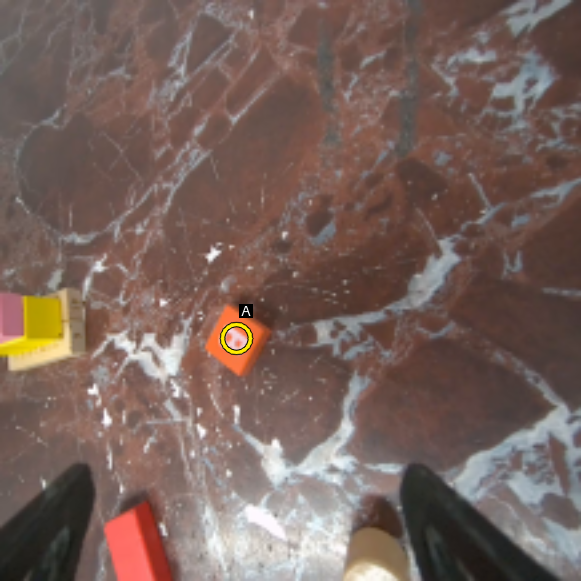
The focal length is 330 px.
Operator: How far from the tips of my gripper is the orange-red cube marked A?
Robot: roughly 4.2 inches
